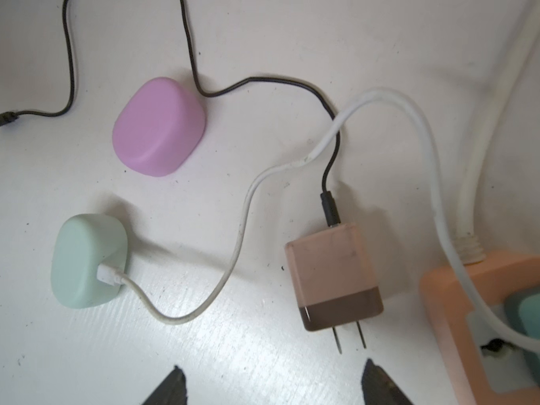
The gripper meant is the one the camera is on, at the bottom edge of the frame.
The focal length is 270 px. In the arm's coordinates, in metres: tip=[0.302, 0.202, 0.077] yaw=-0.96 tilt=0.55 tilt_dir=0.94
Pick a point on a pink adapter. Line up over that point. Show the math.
Pink adapter: pixel (158, 129)
Going straight down, the gripper lands at: (295, 327)
Error right in the image ≈ -0.081 m
Error up in the image ≈ 0.111 m
Image right, in the arm's axes = (cos(yaw), sin(yaw)) = (cos(-0.96), sin(-0.96)) = (0.574, -0.819)
Image up, in the arm's axes = (-sin(yaw), cos(yaw)) = (0.819, 0.574)
Move = error right × image right + error up × image up = -0.081 × (0.574, -0.819) + 0.111 × (0.819, 0.574) = (0.044, 0.130) m
Goal = tip + move = (0.302, 0.202) + (0.044, 0.130) = (0.346, 0.332) m
Distance to move = √(0.044² + 0.130²) = 0.137 m
Lined up before moving (within 0.02 m)? 0.137 ≥ 0.02, so no
